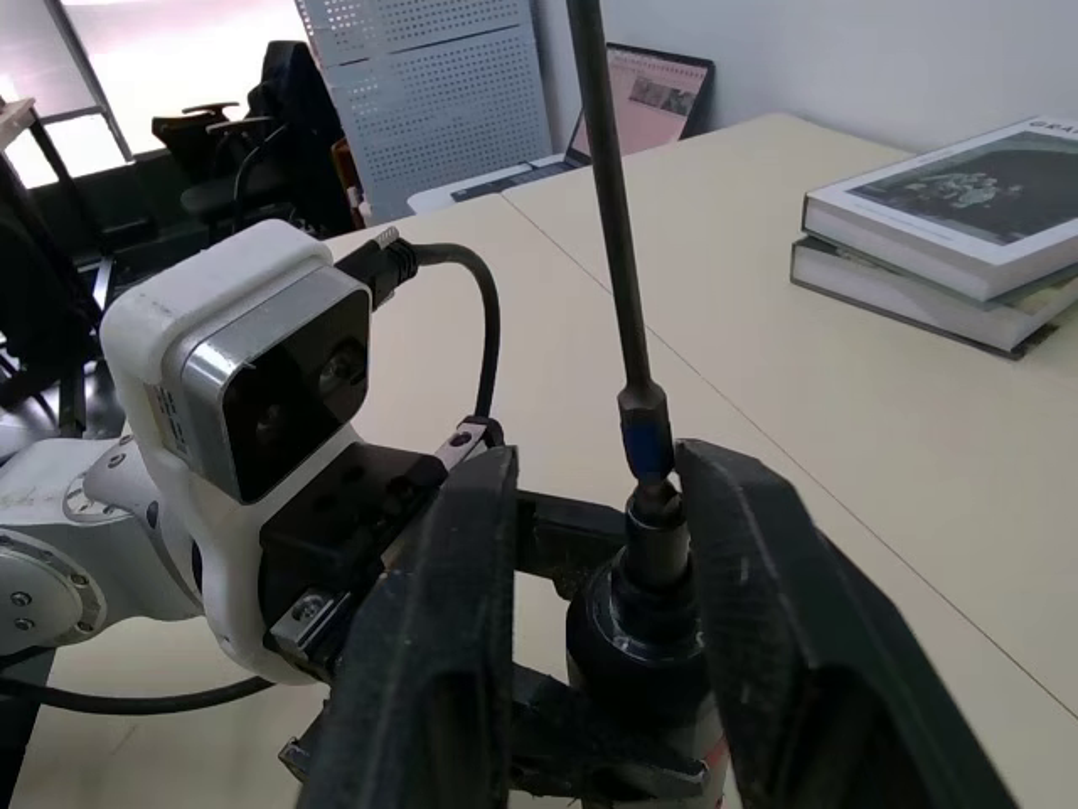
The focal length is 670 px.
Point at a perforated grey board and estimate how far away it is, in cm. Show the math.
Pixel: (421, 110)
Opposite edges: (351, 145), (543, 102)
Apparent size = √((543 - 351)² + (145 - 102)²) = 197 px
Physical size ≈ 42.0 cm
Distance = focal length · physical size / apparent size = 670 · 42.0 / 197 = 142.8 cm
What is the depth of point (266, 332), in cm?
12.4
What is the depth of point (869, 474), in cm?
34.0
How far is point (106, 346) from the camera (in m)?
0.12
